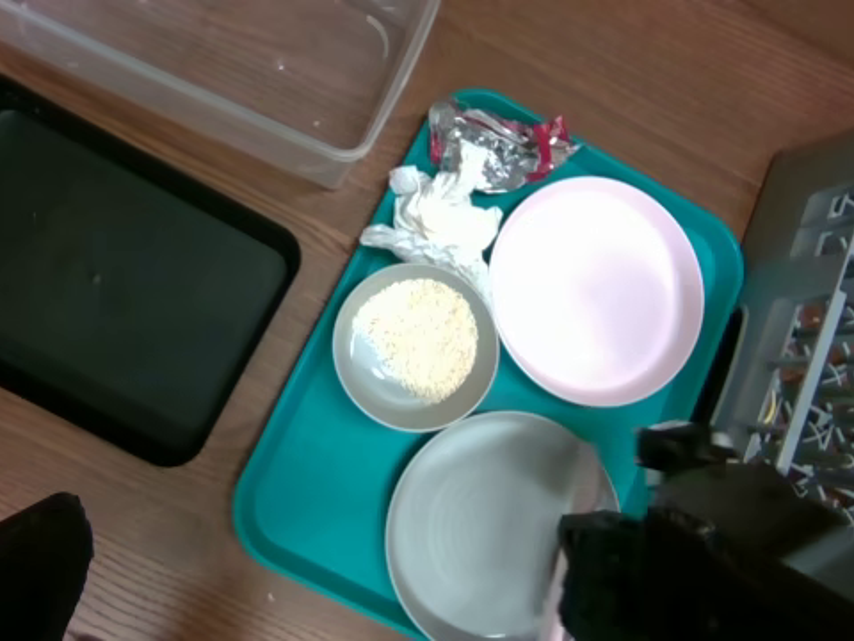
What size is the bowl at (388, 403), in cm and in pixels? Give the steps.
Real span ≈ 12.3 cm
Edge pixels: (355, 288), (474, 406)
Span in the image = sqrt((474 - 355)^2 + (406 - 288)^2) = 168 px
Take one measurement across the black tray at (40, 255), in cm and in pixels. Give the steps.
Real span ≈ 19.6 cm
Edge pixels: (0, 383), (128, 146)
Span in the image = sqrt((128 - 0)^2 + (383 - 146)^2) = 269 px
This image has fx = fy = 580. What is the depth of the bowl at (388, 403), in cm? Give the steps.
Distance = focal length * real span / span in the image = 580 * 12.3 / 168 = 42.5 cm
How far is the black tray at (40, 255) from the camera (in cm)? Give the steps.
Distance = focal length * real span / span in the image = 580 * 19.6 / 269 = 42.3 cm
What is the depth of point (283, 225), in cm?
45.5
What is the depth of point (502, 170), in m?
0.445
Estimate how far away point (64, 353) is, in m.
0.422
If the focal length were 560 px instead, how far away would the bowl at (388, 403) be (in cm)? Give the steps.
Distance = focal length * real span / span in the image = 560 * 12.3 / 168 = 41.0 cm
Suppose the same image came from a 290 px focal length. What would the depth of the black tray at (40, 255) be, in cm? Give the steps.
Distance = focal length * real span / span in the image = 290 * 19.6 / 269 = 21.1 cm
